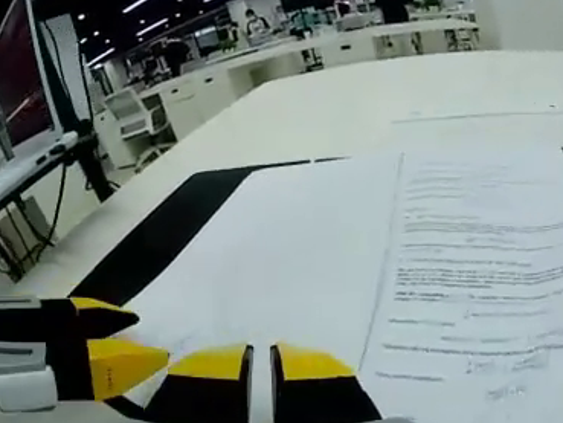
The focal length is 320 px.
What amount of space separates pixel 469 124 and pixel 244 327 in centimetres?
36.2

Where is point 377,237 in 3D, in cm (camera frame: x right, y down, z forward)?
(6.8, 1.8, 21.9)

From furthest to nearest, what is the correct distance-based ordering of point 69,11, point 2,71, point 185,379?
1. point 69,11
2. point 2,71
3. point 185,379

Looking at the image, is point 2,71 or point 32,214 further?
point 32,214

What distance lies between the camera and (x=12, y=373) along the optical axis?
88 mm

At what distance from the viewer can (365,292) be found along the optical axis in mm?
181

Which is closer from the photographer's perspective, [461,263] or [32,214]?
[461,263]

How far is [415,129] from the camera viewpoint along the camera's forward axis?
0.38 m

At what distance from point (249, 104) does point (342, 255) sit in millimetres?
666

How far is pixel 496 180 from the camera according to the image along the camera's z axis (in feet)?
0.74

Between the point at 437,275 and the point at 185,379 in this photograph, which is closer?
the point at 185,379

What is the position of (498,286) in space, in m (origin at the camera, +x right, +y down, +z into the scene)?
(0.123, 0.042, 0.148)

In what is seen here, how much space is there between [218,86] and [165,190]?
7.245 feet

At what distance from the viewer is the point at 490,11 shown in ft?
5.85

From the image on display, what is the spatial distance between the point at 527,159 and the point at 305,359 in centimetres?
28.2

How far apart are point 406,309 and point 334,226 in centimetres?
9.9

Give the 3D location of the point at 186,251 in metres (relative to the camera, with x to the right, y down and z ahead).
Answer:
(-0.087, 0.037, 0.286)

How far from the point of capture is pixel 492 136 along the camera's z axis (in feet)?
1.01

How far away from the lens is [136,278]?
270mm

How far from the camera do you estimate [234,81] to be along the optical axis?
2456 mm

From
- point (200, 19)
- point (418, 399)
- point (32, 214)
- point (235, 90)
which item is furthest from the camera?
point (200, 19)

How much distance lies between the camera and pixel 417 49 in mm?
3898

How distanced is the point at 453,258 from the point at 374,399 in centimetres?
10.0
